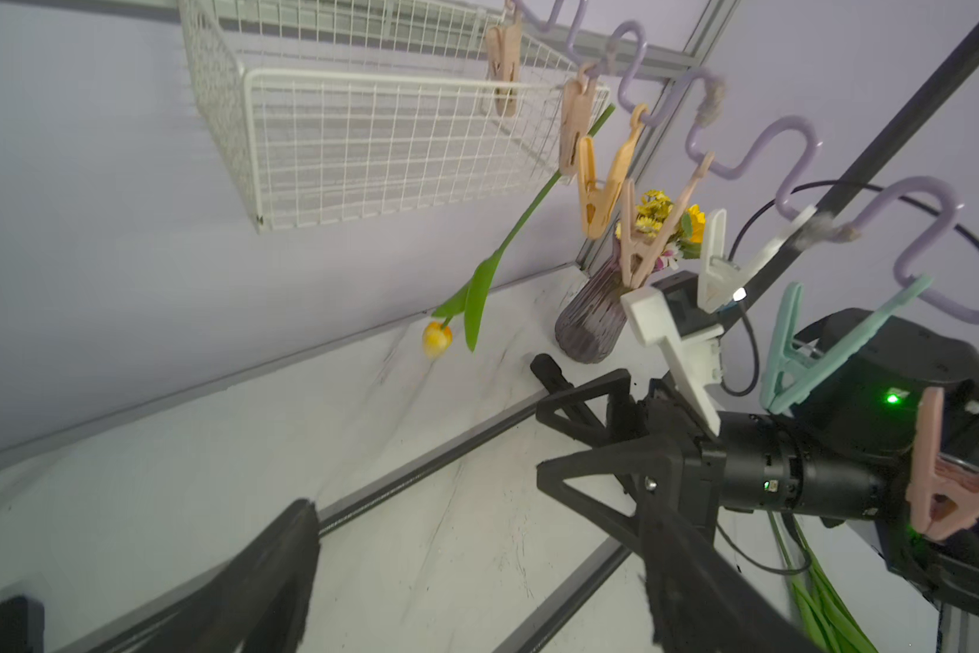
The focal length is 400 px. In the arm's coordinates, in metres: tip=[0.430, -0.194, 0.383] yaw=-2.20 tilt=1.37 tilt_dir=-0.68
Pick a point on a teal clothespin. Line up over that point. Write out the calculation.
Teal clothespin: at (789, 396)
Where the gripper would land: below the picture
Gap right in the picture ≈ 0.189 m
Gap up in the picture ≈ 0.099 m
Picture right, in the arm's axes = (cos(yaw), sin(yaw)) = (cos(-2.20), sin(-2.20)) = (-0.589, -0.808)
Picture up, in the arm's axes = (-sin(yaw), cos(yaw)) = (0.808, -0.589)
Move = gap right × picture right + gap up × picture up = 0.189 × (-0.589, -0.808) + 0.099 × (0.808, -0.589) = (-0.031, -0.211) m
New position = tip + move = (0.430, -0.194) + (-0.031, -0.211) = (0.399, -0.405) m
Length of the move = √((-0.031)² + (-0.211)²) = 0.213 m
Already lined up (within 0.02 m)? 0.213 ≥ 0.02, so no
